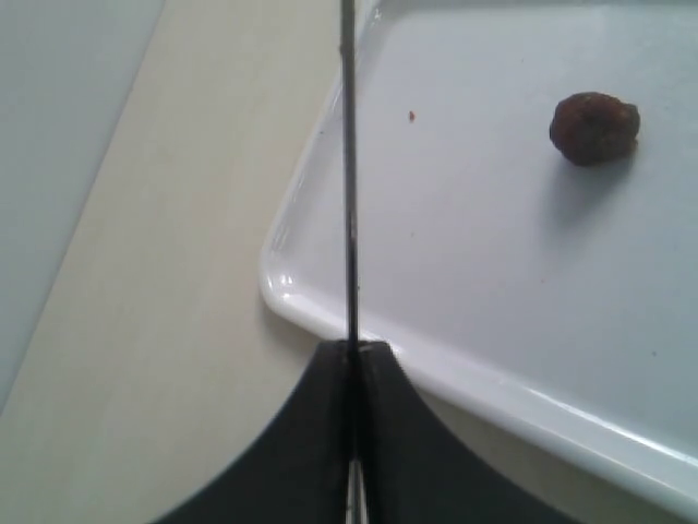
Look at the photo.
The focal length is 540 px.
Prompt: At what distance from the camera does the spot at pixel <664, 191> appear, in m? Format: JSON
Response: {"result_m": 0.193}

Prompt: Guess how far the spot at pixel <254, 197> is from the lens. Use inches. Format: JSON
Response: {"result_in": 12.2}

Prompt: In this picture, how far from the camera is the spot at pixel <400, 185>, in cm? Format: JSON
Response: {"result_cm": 25.6}

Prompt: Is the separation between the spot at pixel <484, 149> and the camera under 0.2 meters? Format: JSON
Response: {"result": false}

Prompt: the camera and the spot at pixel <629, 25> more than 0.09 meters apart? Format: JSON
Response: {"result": true}

